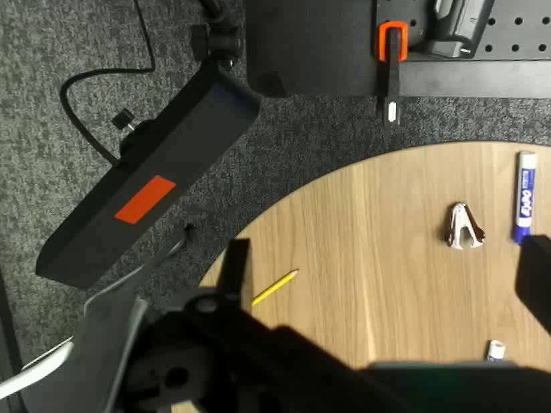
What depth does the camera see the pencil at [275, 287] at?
70.5 cm.
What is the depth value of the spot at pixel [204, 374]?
10.7 cm.
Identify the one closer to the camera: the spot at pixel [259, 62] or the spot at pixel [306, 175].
The spot at pixel [259, 62].
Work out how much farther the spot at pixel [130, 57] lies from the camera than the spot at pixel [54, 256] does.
109.6 cm.
